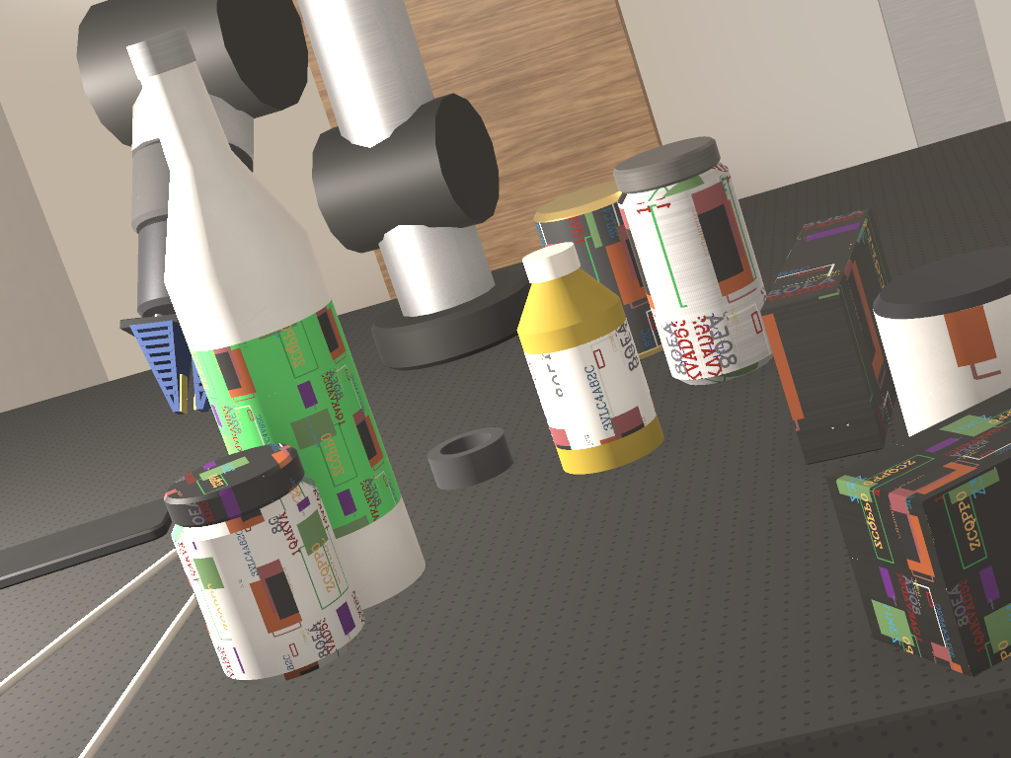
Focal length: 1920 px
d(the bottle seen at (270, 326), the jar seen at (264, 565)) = 121 mm.
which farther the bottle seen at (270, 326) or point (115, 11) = Point (115, 11).
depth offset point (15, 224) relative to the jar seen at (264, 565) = 5091 mm.
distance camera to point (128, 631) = 1064 mm.
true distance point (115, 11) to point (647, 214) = 360 mm.
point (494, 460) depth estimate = 1119 mm.
